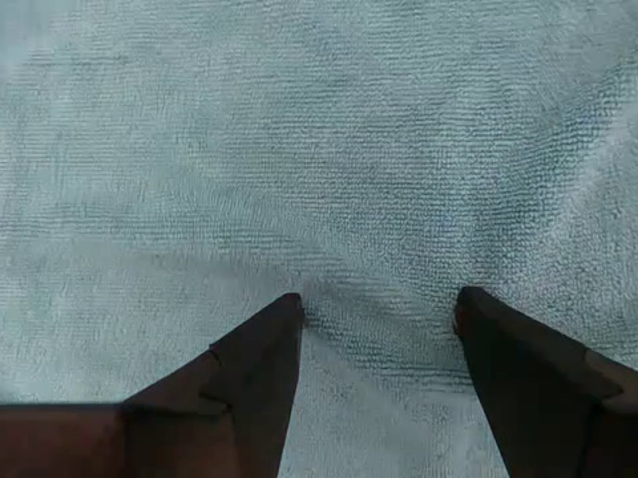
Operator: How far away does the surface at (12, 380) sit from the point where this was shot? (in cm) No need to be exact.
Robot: 13
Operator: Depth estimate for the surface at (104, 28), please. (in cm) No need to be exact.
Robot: 11
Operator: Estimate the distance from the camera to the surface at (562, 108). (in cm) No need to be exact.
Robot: 9
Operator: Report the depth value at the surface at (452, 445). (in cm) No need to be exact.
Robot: 10
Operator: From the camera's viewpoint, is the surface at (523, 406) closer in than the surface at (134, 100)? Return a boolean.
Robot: true
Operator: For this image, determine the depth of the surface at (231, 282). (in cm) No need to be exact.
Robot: 11
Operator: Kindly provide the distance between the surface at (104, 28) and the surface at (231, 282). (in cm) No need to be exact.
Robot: 7
